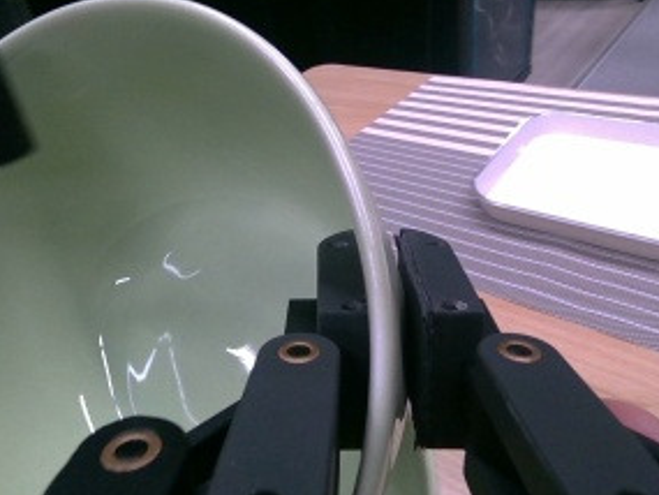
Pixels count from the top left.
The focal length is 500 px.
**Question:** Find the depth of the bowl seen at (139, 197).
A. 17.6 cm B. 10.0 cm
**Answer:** A

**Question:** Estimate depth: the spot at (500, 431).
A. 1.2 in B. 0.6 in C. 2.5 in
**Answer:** C

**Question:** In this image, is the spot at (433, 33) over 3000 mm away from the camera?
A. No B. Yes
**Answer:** A

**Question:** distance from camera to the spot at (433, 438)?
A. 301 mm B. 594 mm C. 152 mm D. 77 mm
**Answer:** D

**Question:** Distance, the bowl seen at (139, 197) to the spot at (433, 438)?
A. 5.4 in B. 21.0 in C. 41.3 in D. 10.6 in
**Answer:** A

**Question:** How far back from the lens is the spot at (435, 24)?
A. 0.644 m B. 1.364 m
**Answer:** B

